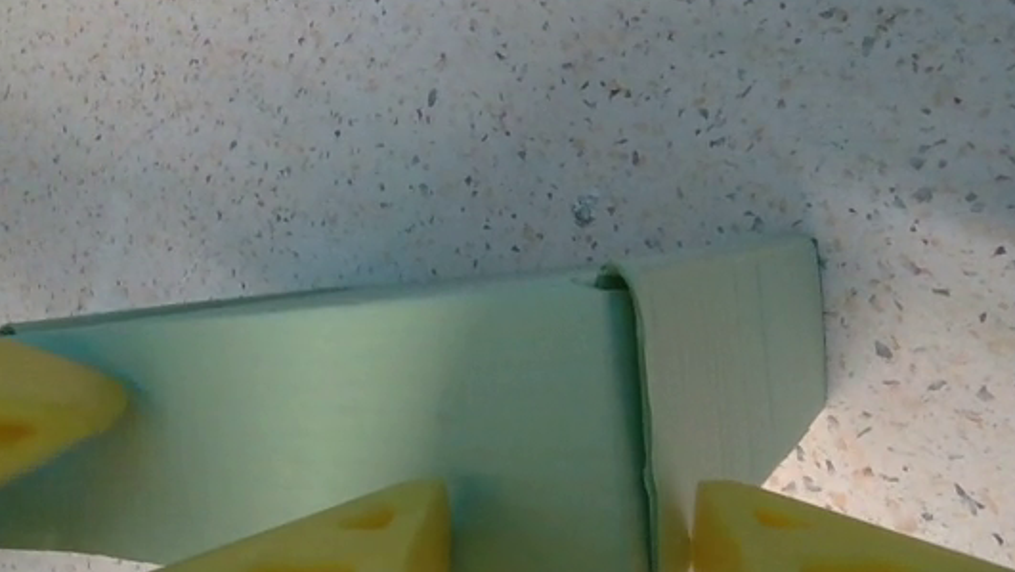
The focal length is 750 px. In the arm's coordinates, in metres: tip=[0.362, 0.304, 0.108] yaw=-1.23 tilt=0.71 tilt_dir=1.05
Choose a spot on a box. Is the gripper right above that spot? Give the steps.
Box: at (425, 423)
Spot straight below the gripper: (572, 517)
Error right in the picture ~ -0.018 m
Error up in the picture ~ 0.011 m
Picture right, in the arm's axes = (cos(yaw), sin(yaw)) = (cos(-1.23), sin(-1.23)) = (0.334, -0.942)
Picture up, in the arm's axes = (-sin(yaw), cos(yaw)) = (0.942, 0.334)
Move = error right * picture right + error up * picture up = -0.018 * (0.334, -0.942) + 0.011 * (0.942, 0.334) = (0.004, 0.021) m
New position = tip + move = (0.362, 0.304) + (0.004, 0.021) = (0.366, 0.325) m
Length of the move = sqrt(0.004**2 + 0.021**2) = 0.021 m
Lined up (within 0.02 m)? 0.021 >= 0.02, so no
